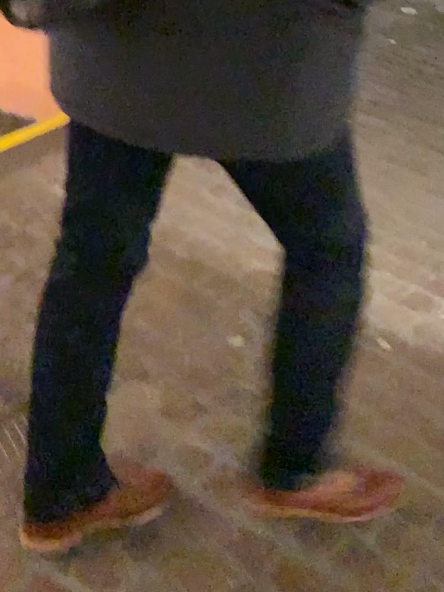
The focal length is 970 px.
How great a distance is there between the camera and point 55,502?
5.35 feet

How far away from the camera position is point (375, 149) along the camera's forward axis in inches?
130

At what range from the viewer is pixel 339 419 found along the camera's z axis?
6.71ft

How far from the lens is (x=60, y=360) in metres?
1.53

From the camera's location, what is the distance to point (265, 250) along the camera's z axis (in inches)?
90.7

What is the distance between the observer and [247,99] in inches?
45.8

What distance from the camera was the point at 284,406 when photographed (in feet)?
5.49

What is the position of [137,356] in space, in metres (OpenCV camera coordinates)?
(-0.19, 0.13, 2.19)

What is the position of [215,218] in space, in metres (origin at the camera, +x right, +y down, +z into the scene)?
(-0.02, -0.20, 2.54)

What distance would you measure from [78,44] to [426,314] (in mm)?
1509

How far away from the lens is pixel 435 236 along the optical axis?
2786 mm

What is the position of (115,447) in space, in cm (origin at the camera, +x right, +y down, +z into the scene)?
(-21, 29, 191)

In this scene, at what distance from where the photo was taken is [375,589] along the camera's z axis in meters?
1.67
